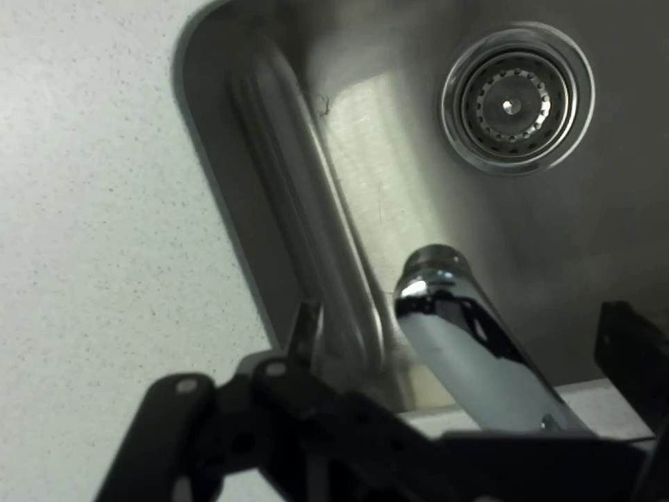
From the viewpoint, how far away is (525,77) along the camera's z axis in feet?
1.325

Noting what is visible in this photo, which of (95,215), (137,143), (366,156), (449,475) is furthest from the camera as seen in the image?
(366,156)

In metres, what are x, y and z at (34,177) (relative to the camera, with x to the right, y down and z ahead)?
(-0.193, -0.048, 0.340)

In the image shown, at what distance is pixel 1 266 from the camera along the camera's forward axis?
36.7cm

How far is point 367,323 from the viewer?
45.3cm

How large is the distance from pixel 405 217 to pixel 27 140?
28.1 centimetres

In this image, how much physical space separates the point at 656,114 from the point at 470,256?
0.177m

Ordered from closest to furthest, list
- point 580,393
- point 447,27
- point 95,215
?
point 580,393, point 95,215, point 447,27

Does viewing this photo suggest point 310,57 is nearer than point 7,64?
No

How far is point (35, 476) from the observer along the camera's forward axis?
1.363 feet

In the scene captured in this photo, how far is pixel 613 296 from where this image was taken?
408 millimetres

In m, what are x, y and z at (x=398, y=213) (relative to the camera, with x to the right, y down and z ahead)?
(0.057, -0.033, 0.443)

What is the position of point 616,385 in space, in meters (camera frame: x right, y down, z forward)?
(0.081, 0.039, 0.143)

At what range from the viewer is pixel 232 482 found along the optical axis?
1.209 feet

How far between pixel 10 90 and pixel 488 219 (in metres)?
0.353

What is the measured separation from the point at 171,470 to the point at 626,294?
0.414 metres

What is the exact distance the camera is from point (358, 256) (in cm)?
45.4

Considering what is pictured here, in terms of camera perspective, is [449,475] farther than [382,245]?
No

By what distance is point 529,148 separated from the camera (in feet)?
1.353

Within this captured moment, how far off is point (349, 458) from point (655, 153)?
402mm

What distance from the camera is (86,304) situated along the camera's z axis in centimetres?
35.7

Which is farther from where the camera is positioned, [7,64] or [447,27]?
[447,27]
